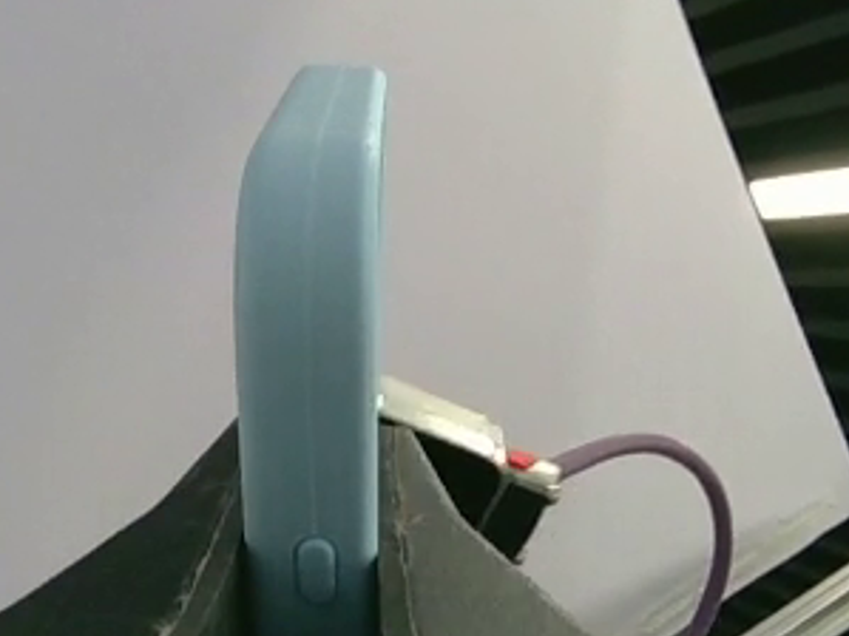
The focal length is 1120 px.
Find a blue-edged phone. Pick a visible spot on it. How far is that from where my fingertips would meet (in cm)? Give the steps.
Where the fingertips would meet: at (325, 445), depth: about 14.9 cm
Blue-edged phone: at (308, 211), depth: about 9.2 cm
Ahead = object depth - fingertip depth = 9.2 - 14.9 = -5.7 cm
Right of the fingertips: about 0.0 cm
Down from the fingertips: about -2.6 cm
Total distance = sqrt(ahead^2 + right^2 + down^2) = sqrt((-5.7)^2 + 0.0^2 + (-2.6)^2) = 6.3 cm
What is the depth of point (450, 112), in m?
0.88
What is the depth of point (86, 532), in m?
0.79
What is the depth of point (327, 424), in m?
0.09
